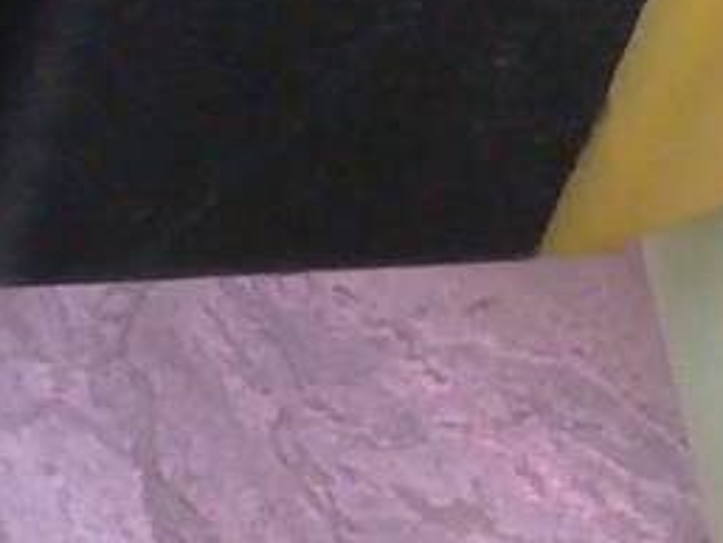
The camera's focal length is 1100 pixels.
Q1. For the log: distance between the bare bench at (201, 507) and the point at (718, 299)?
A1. Approx. 0.075 metres

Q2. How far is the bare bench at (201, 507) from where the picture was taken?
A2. Approx. 0.144 metres

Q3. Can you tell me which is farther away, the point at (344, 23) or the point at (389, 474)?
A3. The point at (389, 474)

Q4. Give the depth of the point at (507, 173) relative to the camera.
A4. Approx. 0.065 metres

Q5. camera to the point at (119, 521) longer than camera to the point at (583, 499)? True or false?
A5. True

